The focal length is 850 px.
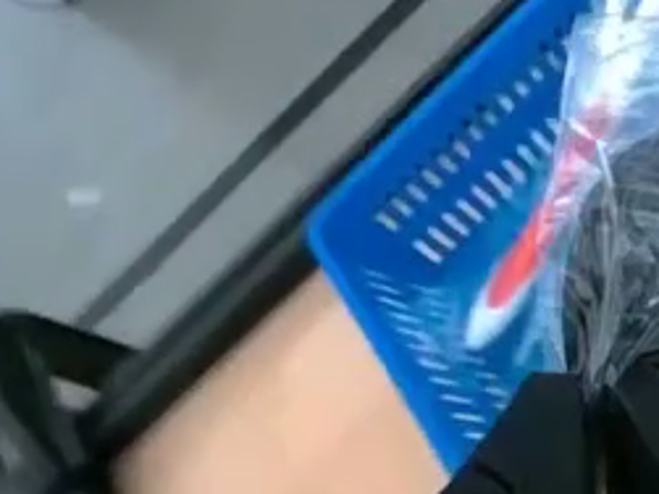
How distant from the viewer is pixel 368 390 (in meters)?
0.32

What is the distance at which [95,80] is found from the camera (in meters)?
2.33

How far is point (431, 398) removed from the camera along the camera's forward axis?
0.24 m

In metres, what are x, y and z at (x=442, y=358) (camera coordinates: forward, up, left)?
(0.257, -0.034, -0.034)

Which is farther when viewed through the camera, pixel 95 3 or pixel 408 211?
pixel 95 3

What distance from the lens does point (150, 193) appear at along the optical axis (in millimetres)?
1984

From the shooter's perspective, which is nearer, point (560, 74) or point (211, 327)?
point (560, 74)

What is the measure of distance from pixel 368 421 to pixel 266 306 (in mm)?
73

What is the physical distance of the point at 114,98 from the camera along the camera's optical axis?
7.342ft

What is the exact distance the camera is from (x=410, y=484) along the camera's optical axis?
0.29 meters

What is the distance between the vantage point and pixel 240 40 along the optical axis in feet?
6.59

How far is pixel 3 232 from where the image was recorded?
2.29 metres

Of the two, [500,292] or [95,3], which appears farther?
[95,3]

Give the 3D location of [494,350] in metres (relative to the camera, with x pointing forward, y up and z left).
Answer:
(0.261, -0.032, -0.052)

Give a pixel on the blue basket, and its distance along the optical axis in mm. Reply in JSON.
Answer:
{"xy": [458, 206], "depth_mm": 296}

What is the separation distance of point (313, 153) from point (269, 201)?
0.13 metres

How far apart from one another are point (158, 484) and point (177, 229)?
152.8 centimetres

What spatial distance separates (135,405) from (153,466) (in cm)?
2.6
